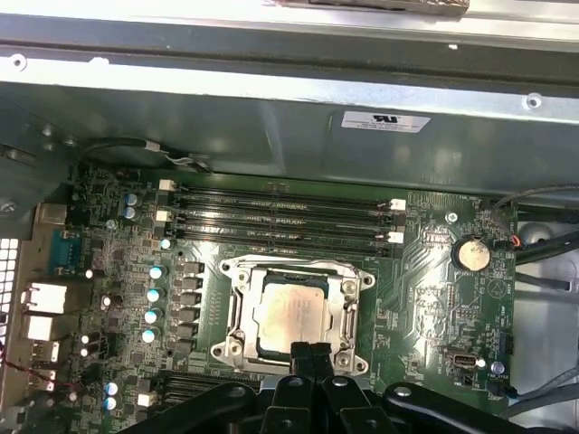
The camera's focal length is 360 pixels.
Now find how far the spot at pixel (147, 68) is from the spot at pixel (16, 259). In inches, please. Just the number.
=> 6.9
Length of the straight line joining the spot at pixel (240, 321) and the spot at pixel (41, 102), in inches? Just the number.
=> 6.3
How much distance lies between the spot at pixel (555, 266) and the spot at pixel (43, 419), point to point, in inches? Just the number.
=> 14.1
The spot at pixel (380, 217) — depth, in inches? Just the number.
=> 9.2
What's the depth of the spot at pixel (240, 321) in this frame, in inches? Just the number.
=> 9.2
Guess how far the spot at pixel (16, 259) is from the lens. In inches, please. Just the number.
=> 8.2
